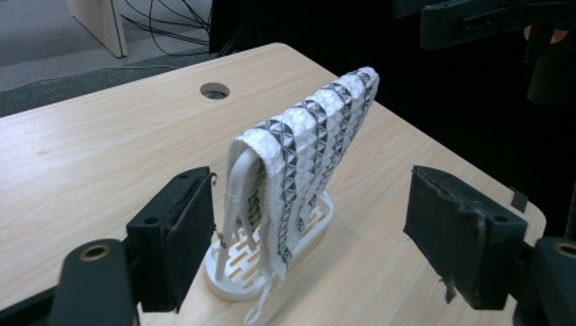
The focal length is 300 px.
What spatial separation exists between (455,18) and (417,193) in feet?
0.429

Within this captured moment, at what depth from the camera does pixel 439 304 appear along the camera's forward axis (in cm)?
32.3

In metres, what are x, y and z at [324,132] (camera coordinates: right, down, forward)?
(0.023, -0.020, 0.188)

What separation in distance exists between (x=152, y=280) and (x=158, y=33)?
2.055 meters

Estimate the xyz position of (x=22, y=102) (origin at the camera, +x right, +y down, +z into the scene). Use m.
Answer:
(-1.084, -0.248, 1.194)

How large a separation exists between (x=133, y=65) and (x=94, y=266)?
172.7 centimetres

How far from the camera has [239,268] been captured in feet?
0.952

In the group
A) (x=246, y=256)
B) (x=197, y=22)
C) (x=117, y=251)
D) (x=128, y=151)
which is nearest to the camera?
(x=117, y=251)

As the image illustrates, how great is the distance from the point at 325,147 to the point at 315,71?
18.09 inches

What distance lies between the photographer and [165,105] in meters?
0.446

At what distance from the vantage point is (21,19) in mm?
1584

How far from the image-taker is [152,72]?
1.518m

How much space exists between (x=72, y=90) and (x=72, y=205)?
4.246ft

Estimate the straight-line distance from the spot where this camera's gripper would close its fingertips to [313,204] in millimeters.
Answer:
171

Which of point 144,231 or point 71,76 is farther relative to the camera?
point 71,76

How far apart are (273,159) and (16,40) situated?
6.458 feet

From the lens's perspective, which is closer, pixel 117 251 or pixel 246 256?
pixel 117 251

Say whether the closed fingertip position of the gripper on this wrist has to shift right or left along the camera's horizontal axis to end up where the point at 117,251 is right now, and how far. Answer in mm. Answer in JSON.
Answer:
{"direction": "left", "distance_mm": 46}

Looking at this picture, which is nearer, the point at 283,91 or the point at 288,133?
the point at 288,133

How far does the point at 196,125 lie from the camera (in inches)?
16.96

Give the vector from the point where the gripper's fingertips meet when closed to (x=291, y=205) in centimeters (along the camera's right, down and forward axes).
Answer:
(-0.7, 2.1, 8.4)

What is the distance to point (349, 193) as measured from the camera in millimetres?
406

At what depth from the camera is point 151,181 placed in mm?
350

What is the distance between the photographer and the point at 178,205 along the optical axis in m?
0.075

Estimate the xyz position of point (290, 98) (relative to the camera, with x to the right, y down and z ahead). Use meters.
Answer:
(0.003, -0.116, 0.529)

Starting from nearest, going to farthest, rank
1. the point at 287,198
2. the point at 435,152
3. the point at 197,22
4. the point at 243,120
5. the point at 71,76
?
the point at 287,198 → the point at 243,120 → the point at 435,152 → the point at 71,76 → the point at 197,22

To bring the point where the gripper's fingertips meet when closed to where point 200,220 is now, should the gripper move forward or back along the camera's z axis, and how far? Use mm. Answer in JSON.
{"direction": "back", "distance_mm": 27}
